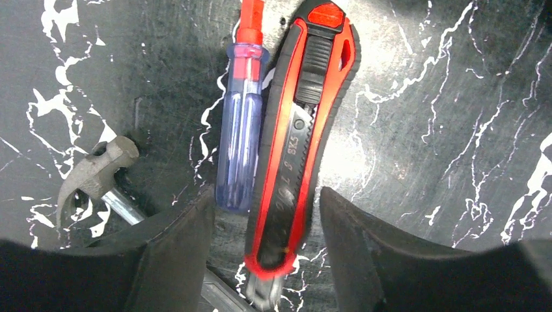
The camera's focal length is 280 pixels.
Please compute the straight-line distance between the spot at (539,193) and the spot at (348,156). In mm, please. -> about 157 mm
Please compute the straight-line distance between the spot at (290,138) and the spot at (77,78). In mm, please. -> about 123 mm
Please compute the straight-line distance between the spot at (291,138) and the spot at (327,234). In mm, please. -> about 46 mm
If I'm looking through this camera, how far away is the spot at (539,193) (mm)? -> about 211 mm
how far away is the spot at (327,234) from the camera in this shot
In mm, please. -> about 123 mm
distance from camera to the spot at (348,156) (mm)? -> about 186 mm
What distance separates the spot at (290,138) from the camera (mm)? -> about 130 mm
